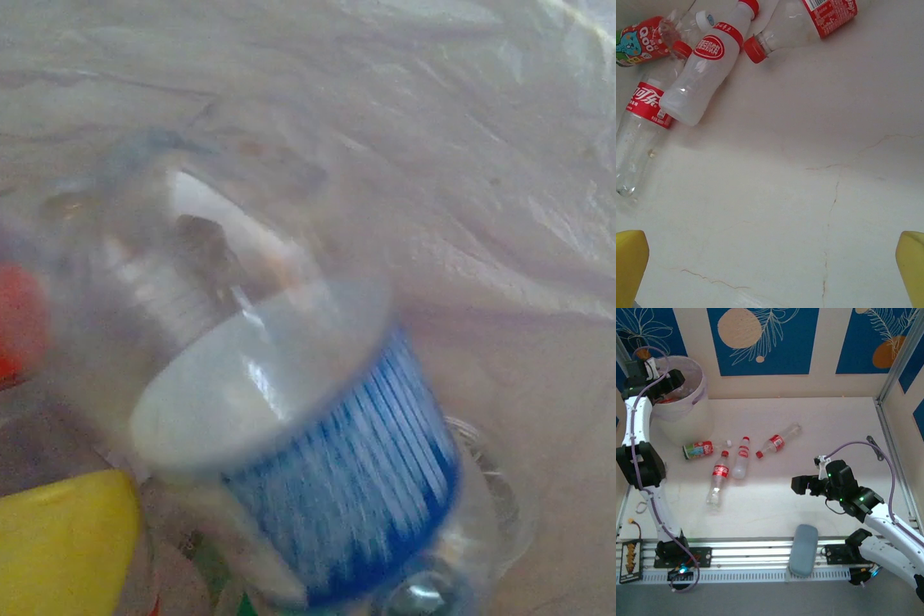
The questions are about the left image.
| fingertip-to-blue-labelled bottle located at (333, 475) distance | 1.0 centimetres |
